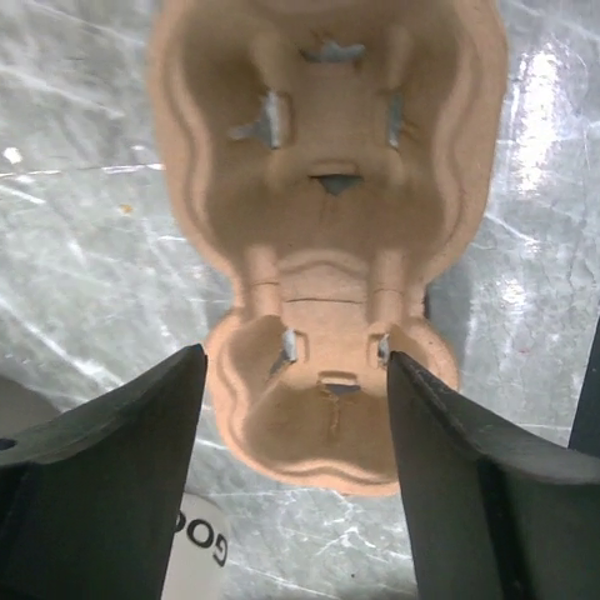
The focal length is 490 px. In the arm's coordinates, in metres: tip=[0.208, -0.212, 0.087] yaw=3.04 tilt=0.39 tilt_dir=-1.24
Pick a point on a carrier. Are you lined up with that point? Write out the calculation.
Carrier: pixel (329, 150)
Where the gripper would land: (315, 304)
Gap right in the picture ≈ -0.003 m
Gap up in the picture ≈ 0.046 m
Picture right, in the arm's axes = (cos(yaw), sin(yaw)) = (cos(3.04), sin(3.04)) = (-0.995, 0.101)
Picture up, in the arm's axes = (-sin(yaw), cos(yaw)) = (-0.101, -0.995)
Move = gap right × picture right + gap up × picture up = -0.003 × (-0.995, 0.101) + 0.046 × (-0.101, -0.995) = (-0.002, -0.046) m
Target = tip + move = (0.208, -0.212) + (-0.002, -0.046) = (0.206, -0.258) m
Length of the move = √((-0.002)² + (-0.046)²) = 0.046 m
Lined up (within 0.02 m)? 0.046 ≥ 0.02, so no
